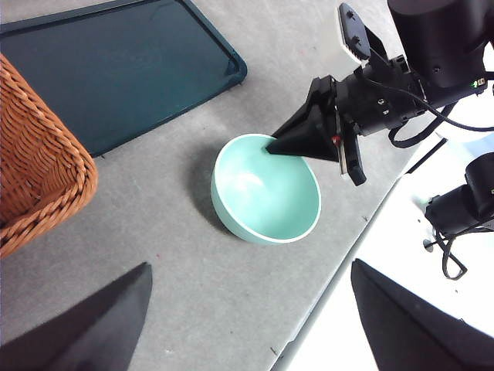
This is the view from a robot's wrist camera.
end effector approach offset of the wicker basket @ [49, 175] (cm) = 15.9
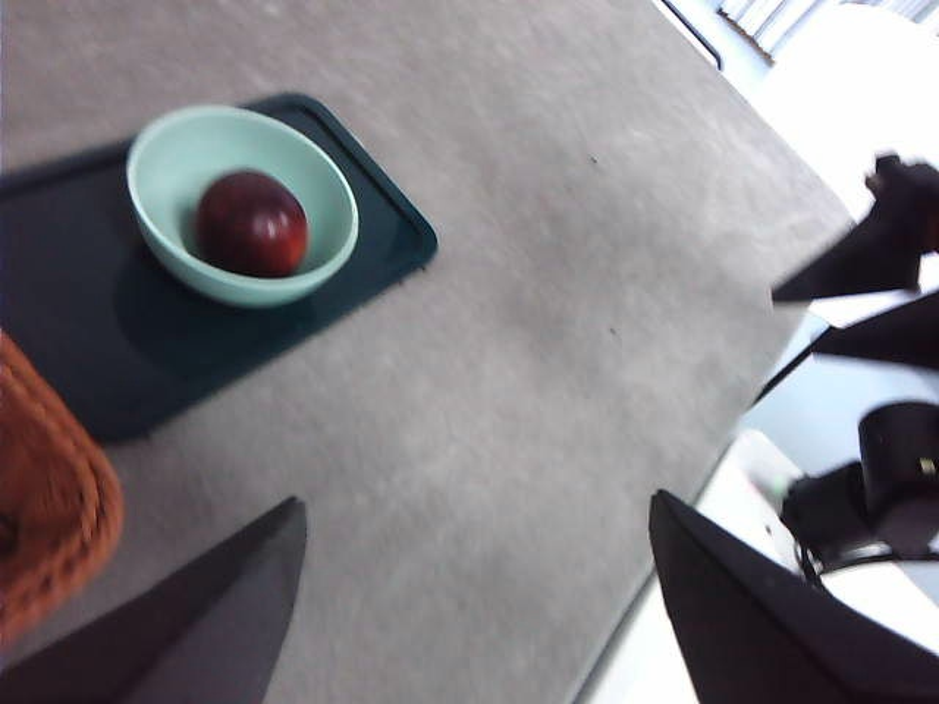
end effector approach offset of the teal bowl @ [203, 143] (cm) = 31.0
